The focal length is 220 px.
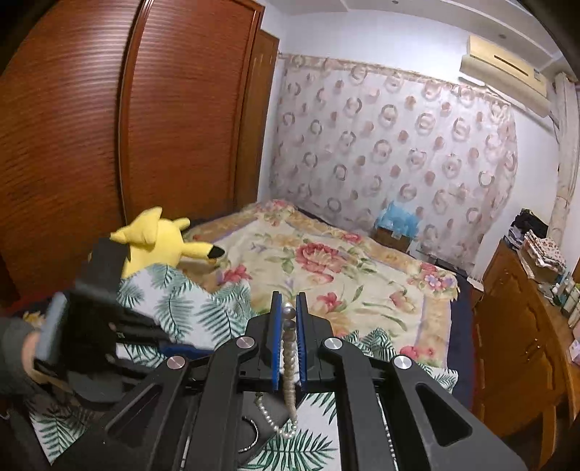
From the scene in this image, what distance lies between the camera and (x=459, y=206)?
1.423 meters

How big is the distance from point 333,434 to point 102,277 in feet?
1.023

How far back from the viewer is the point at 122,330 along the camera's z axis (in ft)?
0.482

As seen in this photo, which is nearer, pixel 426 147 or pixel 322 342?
pixel 322 342

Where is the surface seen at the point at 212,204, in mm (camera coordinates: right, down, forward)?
(-460, -239, 1279)

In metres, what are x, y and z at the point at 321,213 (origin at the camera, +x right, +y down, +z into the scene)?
(0.319, -0.308, 2.168)

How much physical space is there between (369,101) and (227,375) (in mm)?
2052

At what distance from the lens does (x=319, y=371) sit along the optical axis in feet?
0.224

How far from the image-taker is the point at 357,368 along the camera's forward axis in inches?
2.53

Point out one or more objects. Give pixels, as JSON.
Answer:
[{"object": "pearl necklace", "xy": [289, 353]}]

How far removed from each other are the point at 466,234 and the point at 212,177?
1966 mm

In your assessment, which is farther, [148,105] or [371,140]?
[371,140]

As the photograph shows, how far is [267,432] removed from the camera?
20.8cm

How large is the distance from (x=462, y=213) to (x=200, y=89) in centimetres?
202.2

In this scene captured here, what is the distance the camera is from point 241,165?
1348 mm

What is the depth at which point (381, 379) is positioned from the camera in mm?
62

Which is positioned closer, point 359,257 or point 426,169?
point 359,257

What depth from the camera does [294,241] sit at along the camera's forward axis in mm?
1215
